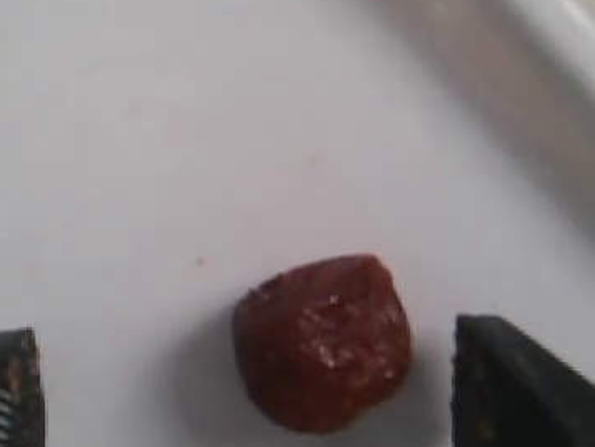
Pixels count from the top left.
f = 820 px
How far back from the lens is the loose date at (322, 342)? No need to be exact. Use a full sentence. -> The distance between the lens and the loose date at (322, 342) is 11cm.
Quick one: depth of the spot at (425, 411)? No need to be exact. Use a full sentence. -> The distance between the camera and the spot at (425, 411) comes out to 14cm.
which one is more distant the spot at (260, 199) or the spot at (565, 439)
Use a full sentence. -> Between the spot at (260, 199) and the spot at (565, 439), the greater distance from the camera belongs to the spot at (260, 199).
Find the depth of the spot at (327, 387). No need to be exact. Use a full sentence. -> Seen from the camera, the spot at (327, 387) lies at a depth of 11cm.
